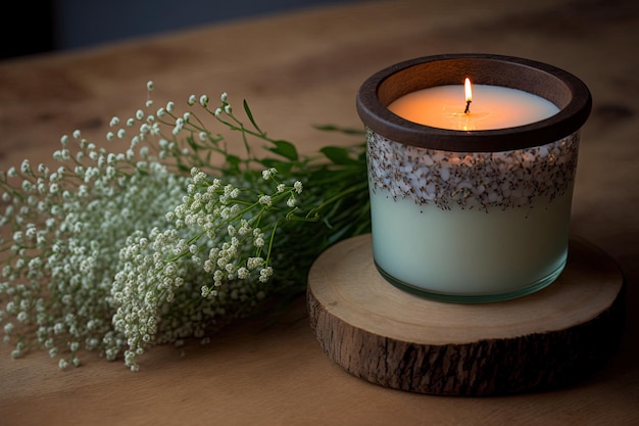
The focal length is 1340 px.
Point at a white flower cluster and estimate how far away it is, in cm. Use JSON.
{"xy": [194, 253], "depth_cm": 57.5}
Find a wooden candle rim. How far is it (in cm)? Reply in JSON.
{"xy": [479, 74], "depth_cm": 59.8}
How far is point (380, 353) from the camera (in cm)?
55.7
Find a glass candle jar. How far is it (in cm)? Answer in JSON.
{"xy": [472, 177], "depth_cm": 53.7}
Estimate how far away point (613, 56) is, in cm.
88.0
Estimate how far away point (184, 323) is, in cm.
60.9
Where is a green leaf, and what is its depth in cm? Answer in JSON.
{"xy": [338, 155], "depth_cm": 66.6}
